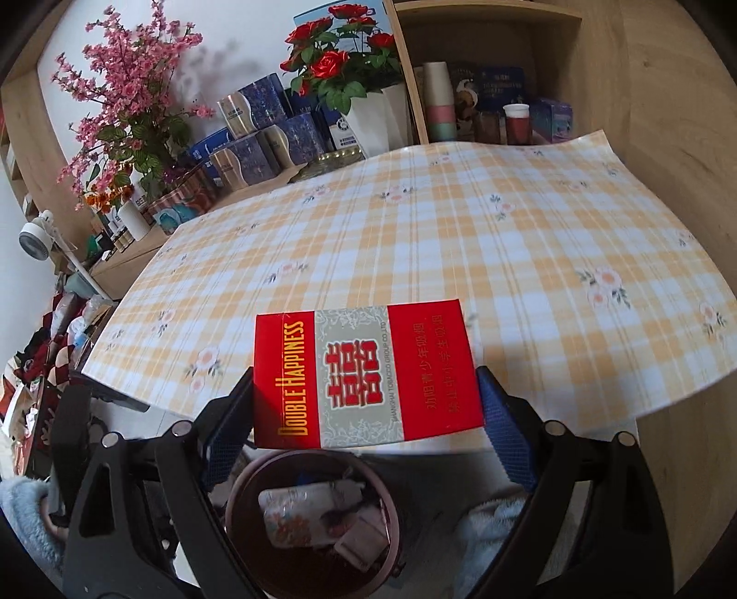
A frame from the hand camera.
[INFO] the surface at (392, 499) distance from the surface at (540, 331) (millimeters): 257
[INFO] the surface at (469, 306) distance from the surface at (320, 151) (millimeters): 759
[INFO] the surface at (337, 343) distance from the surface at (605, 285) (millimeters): 293
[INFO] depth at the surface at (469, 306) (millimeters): 264
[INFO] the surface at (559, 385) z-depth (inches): 7.2
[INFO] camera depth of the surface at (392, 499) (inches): 11.1
